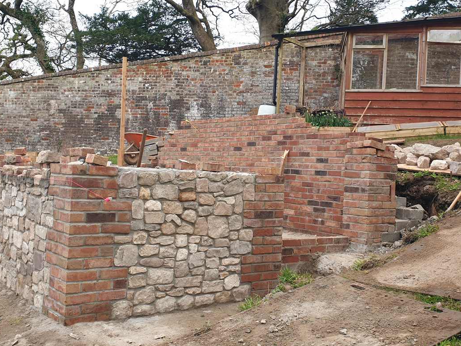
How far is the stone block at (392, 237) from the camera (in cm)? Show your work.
Endpoints: (381, 237), (401, 236)
True size ≈ 23.7 cm
Apparent size = sqrt((401 - 381)^2 + (237 - 236)^2) = 20 px
Focal length ≈ 470 px
Depth = focal length * true size / apparent size = 470 * 23.7 / 20 = 557.0 cm
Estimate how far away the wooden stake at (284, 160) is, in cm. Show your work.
Endpoints: (286, 149), (279, 175)
True size ≈ 34.4 cm
Apparent size = sqrt((286 - 279)^2 + (175 - 149)^2) = 27 px
Depth = focal length * true size / apparent size = 470 * 34.4 / 27 = 598.8 cm
